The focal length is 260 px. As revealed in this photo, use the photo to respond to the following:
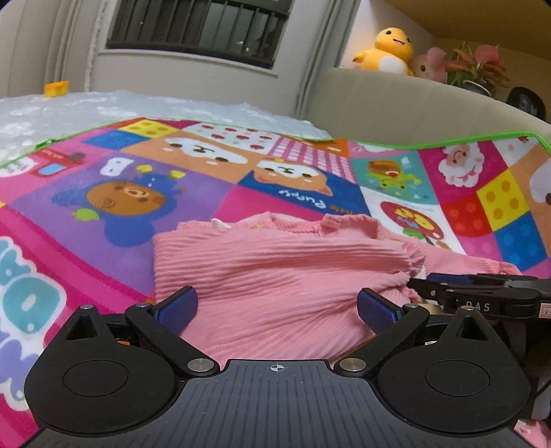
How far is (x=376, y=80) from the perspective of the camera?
0.756 m

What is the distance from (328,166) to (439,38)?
1410 millimetres

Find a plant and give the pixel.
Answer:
[479, 65]

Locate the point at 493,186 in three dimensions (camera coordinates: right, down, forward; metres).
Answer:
(0.429, -0.082, 0.372)

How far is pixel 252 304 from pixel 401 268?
12.8 cm

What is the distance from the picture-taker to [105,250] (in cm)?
15.5

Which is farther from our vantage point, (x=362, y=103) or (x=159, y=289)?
(x=362, y=103)

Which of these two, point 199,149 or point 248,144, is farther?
point 248,144

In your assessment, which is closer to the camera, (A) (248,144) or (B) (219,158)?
(B) (219,158)

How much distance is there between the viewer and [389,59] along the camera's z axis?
36.61 inches

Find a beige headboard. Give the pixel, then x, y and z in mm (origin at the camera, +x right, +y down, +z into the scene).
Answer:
[413, 103], at (390, -355, 599)

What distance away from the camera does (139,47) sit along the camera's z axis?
1.409 metres

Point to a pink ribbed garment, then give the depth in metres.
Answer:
(276, 276), 0.157 metres

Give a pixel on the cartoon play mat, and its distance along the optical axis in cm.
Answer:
(172, 193), 25.2 cm

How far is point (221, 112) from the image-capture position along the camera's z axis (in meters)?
0.803

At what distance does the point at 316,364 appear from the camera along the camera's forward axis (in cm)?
6.1

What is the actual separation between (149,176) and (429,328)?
298 millimetres

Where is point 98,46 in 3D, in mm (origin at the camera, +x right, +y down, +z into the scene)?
(-1367, -1384, 1214)

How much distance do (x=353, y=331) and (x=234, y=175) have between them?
0.265 metres

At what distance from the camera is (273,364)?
61 mm

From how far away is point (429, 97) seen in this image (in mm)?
546
